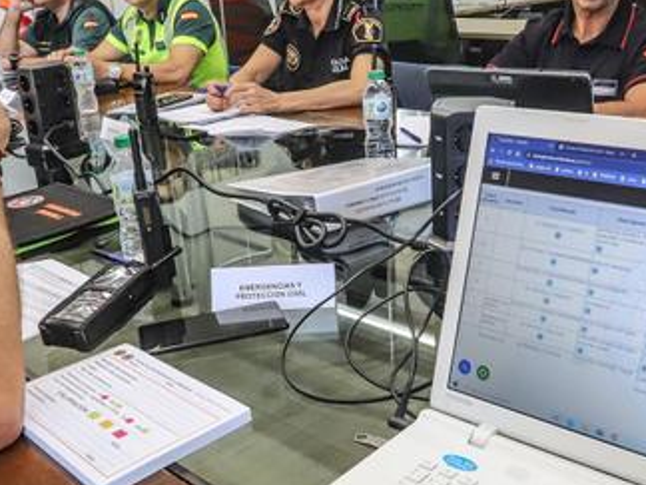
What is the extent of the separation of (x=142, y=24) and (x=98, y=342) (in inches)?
117

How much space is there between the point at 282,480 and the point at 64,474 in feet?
0.67

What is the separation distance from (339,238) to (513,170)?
53cm

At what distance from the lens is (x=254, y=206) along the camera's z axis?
145 cm

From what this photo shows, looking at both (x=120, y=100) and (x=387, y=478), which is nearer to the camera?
(x=387, y=478)

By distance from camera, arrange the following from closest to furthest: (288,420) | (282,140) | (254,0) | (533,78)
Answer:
(288,420) → (533,78) → (282,140) → (254,0)

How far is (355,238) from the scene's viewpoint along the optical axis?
1252mm

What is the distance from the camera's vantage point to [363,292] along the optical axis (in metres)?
1.13

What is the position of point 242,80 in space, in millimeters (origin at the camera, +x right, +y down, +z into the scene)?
(-288, -582, 2857)

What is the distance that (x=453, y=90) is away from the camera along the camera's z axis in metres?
1.28

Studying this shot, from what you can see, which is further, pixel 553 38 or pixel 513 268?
pixel 553 38

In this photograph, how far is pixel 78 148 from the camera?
1.93 meters

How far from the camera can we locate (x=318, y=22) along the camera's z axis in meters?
2.88

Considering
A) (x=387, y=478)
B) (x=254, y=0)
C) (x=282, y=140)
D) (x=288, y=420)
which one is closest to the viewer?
(x=387, y=478)

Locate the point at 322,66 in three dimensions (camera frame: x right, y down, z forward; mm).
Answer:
(0, -641, 2889)

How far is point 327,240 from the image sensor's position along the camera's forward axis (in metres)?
1.18

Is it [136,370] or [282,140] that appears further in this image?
[282,140]

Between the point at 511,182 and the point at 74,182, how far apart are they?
132 centimetres

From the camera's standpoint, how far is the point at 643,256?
60 centimetres

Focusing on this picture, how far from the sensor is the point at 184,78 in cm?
321

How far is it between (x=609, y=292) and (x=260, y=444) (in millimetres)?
363

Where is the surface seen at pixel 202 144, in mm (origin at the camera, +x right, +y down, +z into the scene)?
(-319, -260, 2110)

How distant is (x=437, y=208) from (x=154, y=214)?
1.34ft
